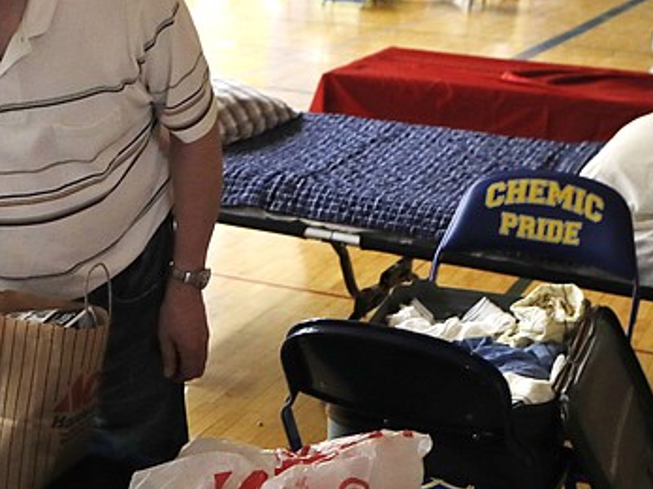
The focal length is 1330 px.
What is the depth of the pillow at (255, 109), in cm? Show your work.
Edge pixels: (217, 112), (299, 112)
Real span ≈ 27.1 cm
Span in pixels = 299 - 217 = 82 px
Depth = focal length × real span / span in pixels = 1330 × 27.1 / 82 = 439.5 cm
